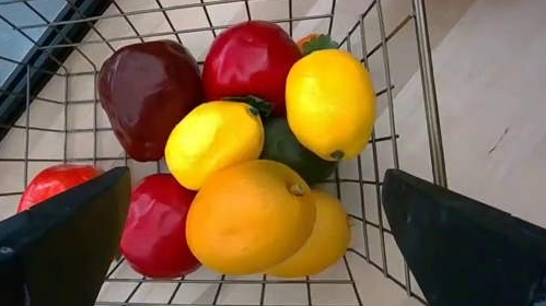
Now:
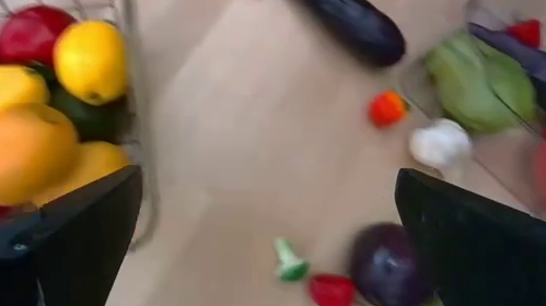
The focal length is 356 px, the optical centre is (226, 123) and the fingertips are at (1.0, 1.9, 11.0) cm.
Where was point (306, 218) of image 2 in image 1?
out of view
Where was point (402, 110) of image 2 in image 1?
out of view
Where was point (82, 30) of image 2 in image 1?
[324, 65]
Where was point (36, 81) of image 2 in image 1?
[259, 124]
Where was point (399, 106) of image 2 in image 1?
out of view
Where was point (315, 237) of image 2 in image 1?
out of view
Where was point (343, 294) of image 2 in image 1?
out of view
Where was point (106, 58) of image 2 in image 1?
[358, 107]
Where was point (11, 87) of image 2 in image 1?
[236, 136]
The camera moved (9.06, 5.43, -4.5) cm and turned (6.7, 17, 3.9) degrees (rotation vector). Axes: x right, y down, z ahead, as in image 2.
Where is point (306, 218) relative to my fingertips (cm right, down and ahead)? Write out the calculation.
Match in image 1: out of view, so can't triangulate
Estimated depth ≈ 31.4 cm
Right of the camera = (x - centre x) * depth / focal length = (306 - 226) * 31.4 / 356 = 7.1 cm
Down from the camera = (y - centre y) * depth / focal length = (218 - 123) * 31.4 / 356 = 8.4 cm
Offset = (right, down, depth) - fingertips = (7.1, 8.4, 31.4) - (1.0, 1.9, 11.0) = (6.1, 6.5, 20.4) cm
Would closing now pinch that exact spot? no
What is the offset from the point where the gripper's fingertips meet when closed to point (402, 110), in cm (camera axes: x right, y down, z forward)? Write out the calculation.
Match in image 1: out of view, so can't triangulate
Estimated depth ≈ 31.5 cm
Right of the camera = (x - centre x) * depth / focal length = (402 - 226) * 31.5 / 356 = 15.6 cm
Down from the camera = (y - centre y) * depth / focal length = (110 - 123) * 31.5 / 356 = -1.2 cm
Offset = (right, down, depth) - fingertips = (15.6, -1.2, 31.5) - (1.0, 1.9, 11.0) = (14.6, -3.1, 20.5) cm
Would closing now pinch that exact spot? no
